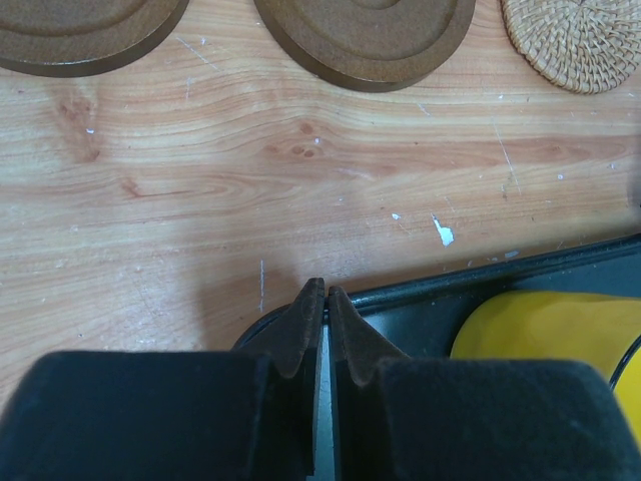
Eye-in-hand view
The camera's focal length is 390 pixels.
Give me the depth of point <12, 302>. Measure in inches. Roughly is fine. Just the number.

6

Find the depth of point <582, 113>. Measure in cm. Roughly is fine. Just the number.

22

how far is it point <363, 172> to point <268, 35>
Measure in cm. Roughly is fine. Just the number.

7

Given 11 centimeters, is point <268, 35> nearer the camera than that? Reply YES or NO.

NO

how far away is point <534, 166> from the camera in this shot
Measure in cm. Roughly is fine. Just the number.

21

